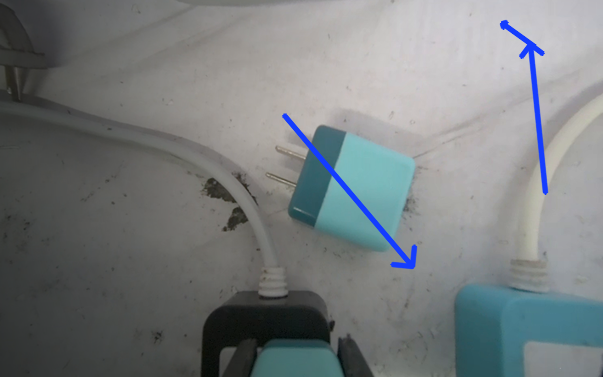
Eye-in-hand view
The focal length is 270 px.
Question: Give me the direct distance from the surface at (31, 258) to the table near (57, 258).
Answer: 1.5 cm.

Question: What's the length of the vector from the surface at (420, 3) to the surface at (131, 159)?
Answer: 17.9 cm.

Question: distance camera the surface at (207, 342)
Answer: 9.9 cm.

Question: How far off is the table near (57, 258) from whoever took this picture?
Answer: 14.0 cm.

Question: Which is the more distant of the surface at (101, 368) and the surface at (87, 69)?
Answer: The surface at (87, 69).

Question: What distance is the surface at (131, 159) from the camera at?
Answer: 14.8 cm.

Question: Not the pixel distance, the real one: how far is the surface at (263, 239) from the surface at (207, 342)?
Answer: 4.6 cm.

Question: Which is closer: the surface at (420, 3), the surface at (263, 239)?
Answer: The surface at (263, 239).

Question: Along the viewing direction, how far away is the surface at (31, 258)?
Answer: 14.0 cm.

